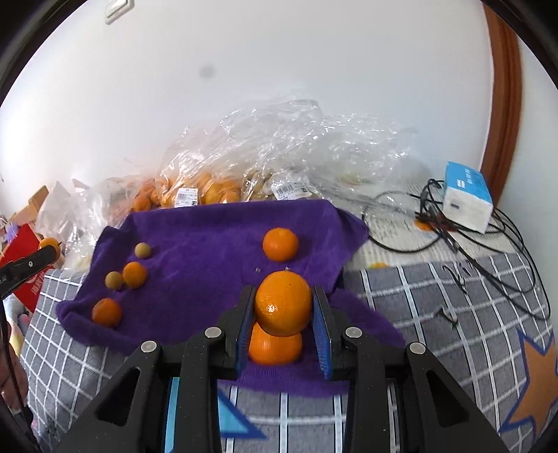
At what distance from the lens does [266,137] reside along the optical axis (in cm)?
33.2

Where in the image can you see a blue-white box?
[467, 197]

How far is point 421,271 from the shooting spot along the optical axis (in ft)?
0.671

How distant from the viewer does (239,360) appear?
0.219ft

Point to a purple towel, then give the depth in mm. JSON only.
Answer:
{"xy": [209, 240], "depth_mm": 280}

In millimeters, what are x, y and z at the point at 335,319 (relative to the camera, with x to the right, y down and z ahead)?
(23, 36, 87)

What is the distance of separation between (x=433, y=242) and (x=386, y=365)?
9.65 inches

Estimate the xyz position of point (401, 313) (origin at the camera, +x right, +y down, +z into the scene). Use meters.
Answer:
(0.116, 0.074, 0.178)

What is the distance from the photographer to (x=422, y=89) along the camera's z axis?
0.260 meters

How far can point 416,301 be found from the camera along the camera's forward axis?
0.592 feet

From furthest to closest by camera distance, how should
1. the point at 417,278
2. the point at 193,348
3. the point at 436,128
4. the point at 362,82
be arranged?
the point at 436,128 > the point at 362,82 > the point at 417,278 > the point at 193,348

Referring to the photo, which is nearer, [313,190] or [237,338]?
[237,338]

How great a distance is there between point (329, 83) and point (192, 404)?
16.08 inches

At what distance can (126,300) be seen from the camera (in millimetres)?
211

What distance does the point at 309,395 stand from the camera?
0.136 meters

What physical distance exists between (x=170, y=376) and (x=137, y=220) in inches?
12.56

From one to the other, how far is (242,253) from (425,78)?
438 millimetres

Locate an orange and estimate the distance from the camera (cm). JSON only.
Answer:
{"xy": [276, 345], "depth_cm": 14.0}

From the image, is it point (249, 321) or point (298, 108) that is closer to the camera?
point (249, 321)

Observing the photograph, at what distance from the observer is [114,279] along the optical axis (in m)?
0.215
